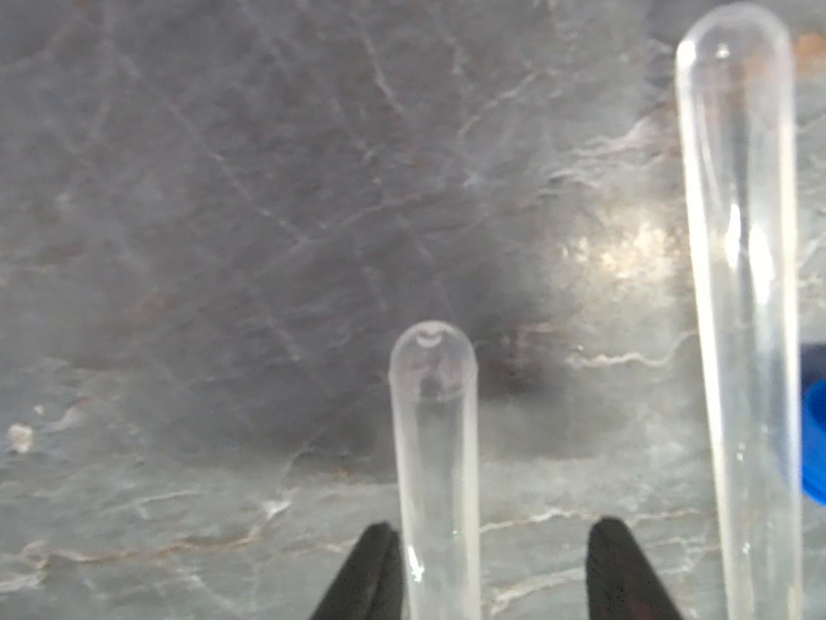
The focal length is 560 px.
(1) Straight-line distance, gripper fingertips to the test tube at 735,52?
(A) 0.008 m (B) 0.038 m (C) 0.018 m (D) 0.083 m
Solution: (D) 0.083 m
